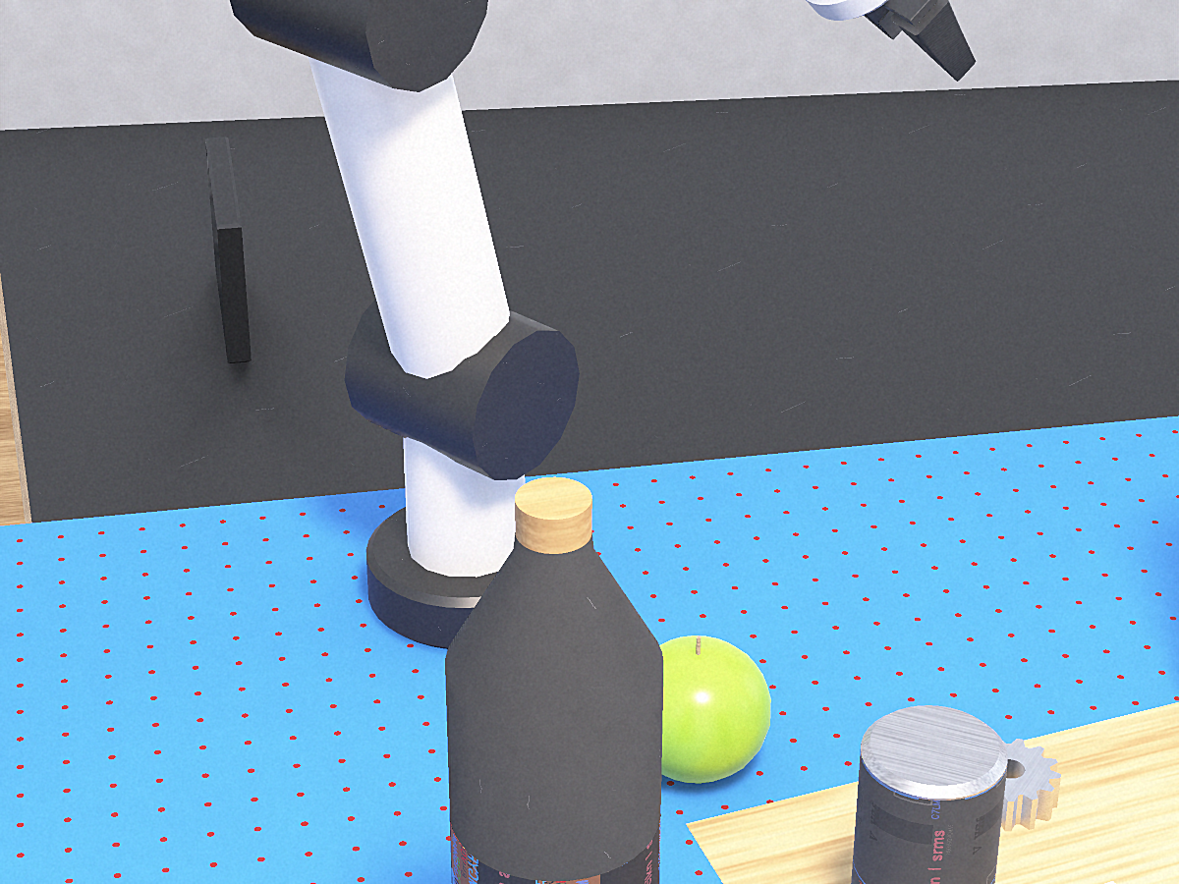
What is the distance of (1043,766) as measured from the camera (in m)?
1.39

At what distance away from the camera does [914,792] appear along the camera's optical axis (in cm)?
121.3

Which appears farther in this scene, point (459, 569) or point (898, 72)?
point (898, 72)

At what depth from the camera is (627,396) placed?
348.8 cm

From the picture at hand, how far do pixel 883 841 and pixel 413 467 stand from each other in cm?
37.2

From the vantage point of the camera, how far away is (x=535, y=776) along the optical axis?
1081 mm

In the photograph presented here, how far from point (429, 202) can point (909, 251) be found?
2525mm

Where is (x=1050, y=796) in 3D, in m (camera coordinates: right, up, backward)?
(0.230, -0.177, -1.372)

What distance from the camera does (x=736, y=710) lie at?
136.8cm

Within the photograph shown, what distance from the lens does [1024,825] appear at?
1.38 meters

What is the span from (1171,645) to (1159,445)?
20.8 cm

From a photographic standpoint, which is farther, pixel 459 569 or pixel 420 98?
pixel 459 569

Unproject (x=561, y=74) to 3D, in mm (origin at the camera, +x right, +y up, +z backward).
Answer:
(-43, 560, -4187)

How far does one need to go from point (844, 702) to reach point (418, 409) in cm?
27.5

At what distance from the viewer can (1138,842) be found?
136.7 centimetres

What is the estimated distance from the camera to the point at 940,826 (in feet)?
4.00

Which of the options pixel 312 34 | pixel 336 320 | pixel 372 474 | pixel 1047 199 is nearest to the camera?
pixel 312 34

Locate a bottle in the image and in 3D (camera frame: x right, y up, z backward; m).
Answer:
[554,713], at (-0.014, -0.105, -1.068)
